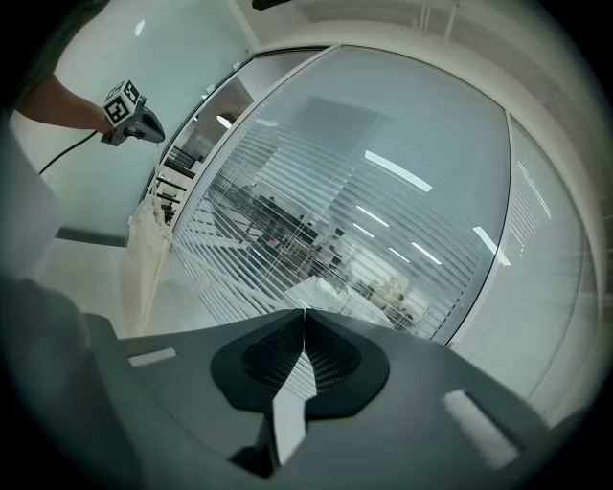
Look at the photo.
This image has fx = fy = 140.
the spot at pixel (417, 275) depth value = 0.312m.
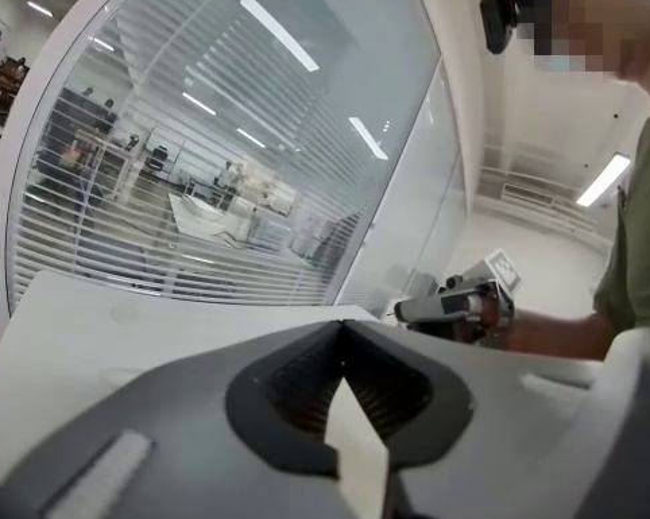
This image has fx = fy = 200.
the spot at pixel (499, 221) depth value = 2.780m.
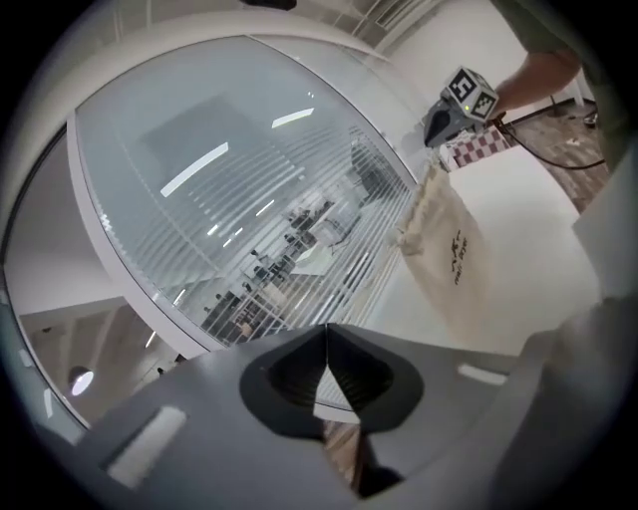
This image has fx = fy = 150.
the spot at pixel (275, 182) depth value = 0.405m.
